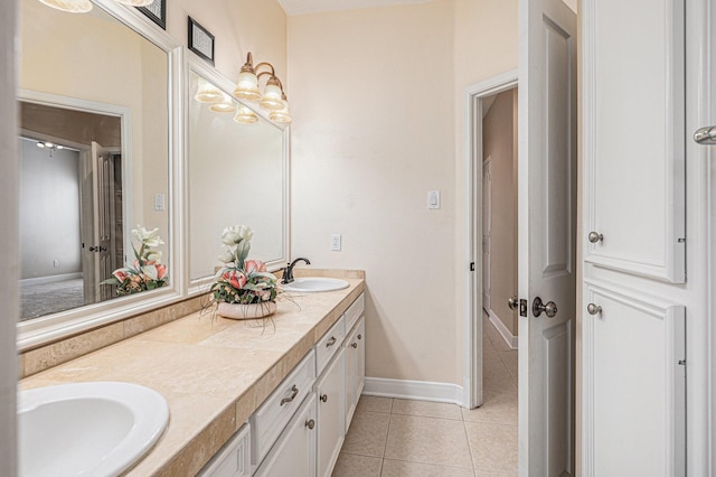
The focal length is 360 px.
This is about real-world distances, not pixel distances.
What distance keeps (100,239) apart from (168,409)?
692 millimetres

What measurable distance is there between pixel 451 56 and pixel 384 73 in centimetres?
47

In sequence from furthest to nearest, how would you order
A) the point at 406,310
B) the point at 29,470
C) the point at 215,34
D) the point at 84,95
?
the point at 406,310 → the point at 215,34 → the point at 84,95 → the point at 29,470

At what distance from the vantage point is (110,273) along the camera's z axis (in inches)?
45.7

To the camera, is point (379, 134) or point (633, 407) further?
point (379, 134)

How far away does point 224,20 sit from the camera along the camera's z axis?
1.81 meters

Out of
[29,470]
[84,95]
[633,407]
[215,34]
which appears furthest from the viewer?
[215,34]

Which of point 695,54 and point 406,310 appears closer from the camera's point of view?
point 695,54

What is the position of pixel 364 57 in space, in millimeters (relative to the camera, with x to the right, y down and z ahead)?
(44, -1300, 2584)

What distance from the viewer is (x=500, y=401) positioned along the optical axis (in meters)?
2.48

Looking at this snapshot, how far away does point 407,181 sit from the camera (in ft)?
8.33

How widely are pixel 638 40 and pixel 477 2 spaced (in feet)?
5.46

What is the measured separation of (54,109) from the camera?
0.98m

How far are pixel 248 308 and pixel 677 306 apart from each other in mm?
1276

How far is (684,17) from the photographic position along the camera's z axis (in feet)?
2.42

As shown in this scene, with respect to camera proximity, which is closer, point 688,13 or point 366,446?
point 688,13

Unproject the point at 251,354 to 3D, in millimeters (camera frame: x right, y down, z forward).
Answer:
(-305, 331, 1026)

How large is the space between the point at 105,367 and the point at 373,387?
197 centimetres

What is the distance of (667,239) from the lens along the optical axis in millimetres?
764

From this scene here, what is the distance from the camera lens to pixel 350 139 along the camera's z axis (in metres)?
2.62

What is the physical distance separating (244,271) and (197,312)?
32 cm

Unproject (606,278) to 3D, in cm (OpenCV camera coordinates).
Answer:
(72, 11, 103)

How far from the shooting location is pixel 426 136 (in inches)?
98.8
